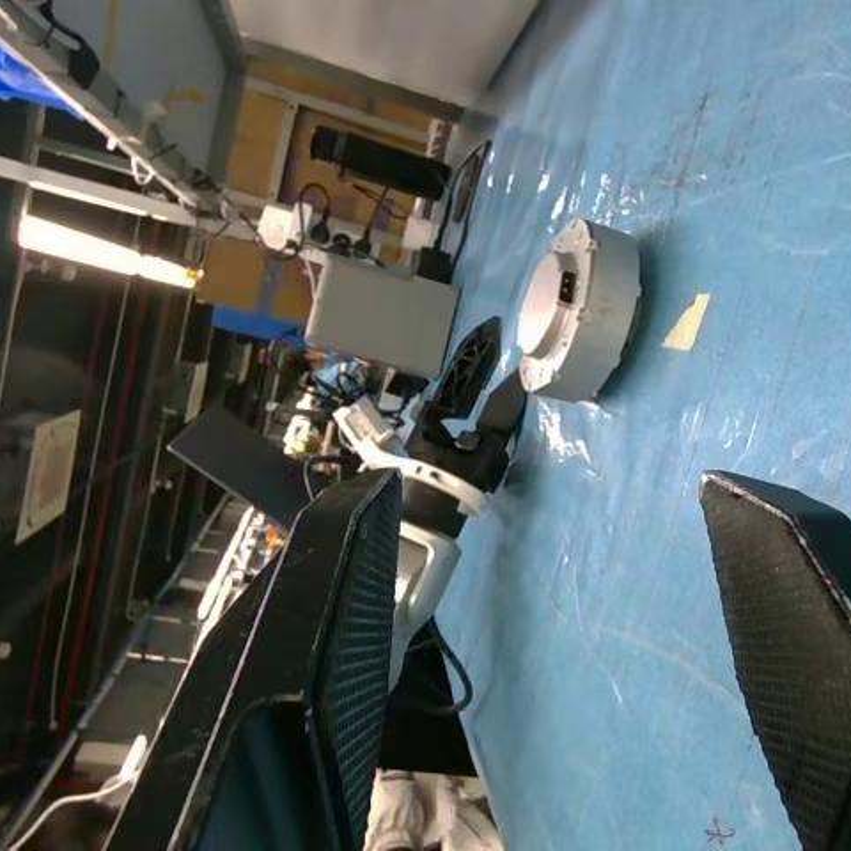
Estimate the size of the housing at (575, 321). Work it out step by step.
Physical size ≈ 8.6 cm
Edge pixels: (554, 397), (603, 225)
Size in the image = sqrt((603 - 554)^2 + (397 - 225)^2) = 179 px
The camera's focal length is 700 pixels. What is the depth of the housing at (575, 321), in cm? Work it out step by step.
Depth = focal length * physical size / size in the image = 700 * 8.6 / 179 = 33.6 cm
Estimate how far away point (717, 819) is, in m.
0.21
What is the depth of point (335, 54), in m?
0.94
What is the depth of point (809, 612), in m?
0.07
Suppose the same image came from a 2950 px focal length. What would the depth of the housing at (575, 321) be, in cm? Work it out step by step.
Depth = focal length * physical size / size in the image = 2950 * 8.6 / 179 = 141.7 cm
